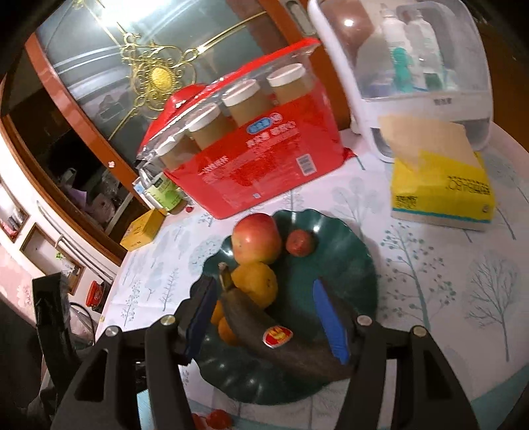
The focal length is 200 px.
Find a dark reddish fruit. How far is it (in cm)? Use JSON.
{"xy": [300, 240], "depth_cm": 23.1}
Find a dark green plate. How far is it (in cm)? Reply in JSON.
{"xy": [340, 259], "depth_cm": 21.0}
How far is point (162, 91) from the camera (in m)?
0.380
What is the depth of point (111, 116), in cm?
41.6
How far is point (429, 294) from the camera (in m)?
0.141
